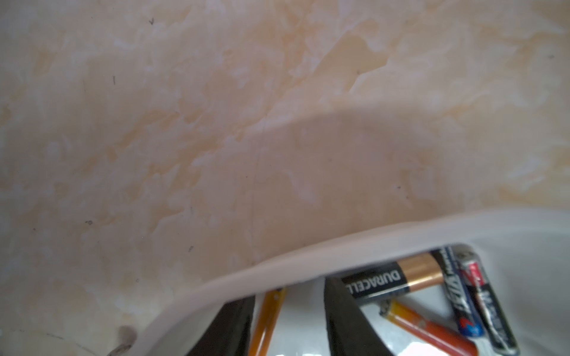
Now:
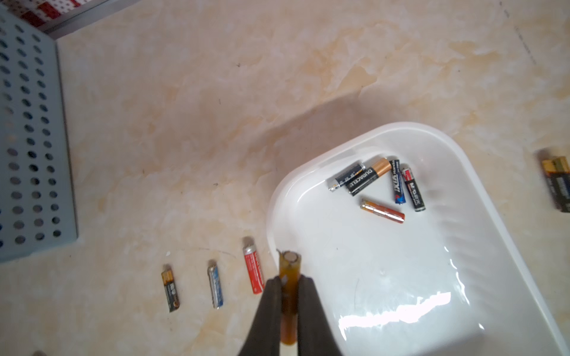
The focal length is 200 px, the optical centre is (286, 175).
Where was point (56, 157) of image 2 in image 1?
out of view
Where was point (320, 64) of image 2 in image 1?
[287, 28]
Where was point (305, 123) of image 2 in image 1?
[250, 131]
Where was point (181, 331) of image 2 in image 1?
out of view
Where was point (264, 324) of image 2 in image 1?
on the gripper
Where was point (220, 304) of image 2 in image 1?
out of view
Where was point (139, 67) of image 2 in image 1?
out of view
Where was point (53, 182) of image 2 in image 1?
out of view
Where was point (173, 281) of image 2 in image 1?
out of view
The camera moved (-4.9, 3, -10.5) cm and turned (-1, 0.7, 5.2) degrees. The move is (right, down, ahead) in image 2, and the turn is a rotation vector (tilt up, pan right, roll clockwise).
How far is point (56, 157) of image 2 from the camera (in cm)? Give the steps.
Same point in image 1: out of view, so can't triangulate
Depth by eye ≈ 25.2 cm
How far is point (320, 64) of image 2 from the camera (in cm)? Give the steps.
Same point in image 1: (287, 28)
Lens distortion: small, but non-square pixels can throw off triangulation
Depth by eye ≈ 23.2 cm
